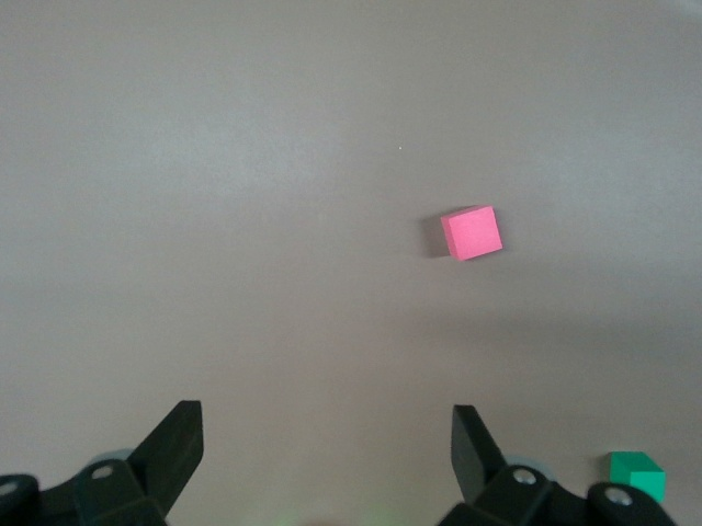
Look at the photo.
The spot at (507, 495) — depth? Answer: 3.9in
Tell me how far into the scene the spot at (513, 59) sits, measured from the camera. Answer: 22.7in
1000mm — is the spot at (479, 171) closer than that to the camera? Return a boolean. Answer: true
